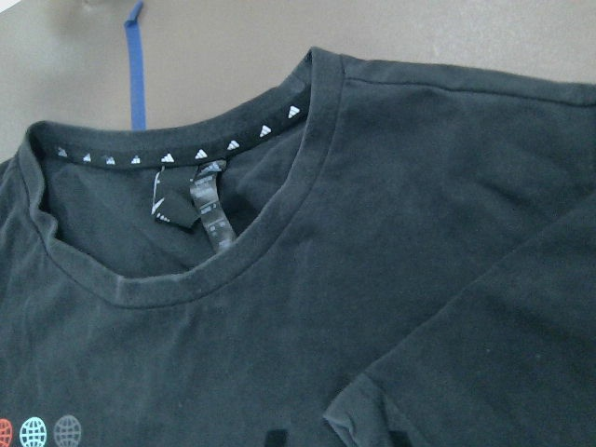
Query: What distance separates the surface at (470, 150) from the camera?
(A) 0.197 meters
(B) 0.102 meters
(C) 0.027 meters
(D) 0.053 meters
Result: (A)
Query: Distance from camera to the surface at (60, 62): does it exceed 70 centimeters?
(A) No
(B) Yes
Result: (A)
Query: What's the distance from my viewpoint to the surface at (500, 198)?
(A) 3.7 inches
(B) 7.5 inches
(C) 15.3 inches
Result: (B)
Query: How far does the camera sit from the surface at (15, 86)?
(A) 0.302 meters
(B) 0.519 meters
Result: (A)
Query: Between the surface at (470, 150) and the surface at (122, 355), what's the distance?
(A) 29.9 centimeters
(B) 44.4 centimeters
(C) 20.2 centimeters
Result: (C)
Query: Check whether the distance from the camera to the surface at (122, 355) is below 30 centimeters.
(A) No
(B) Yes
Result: (B)
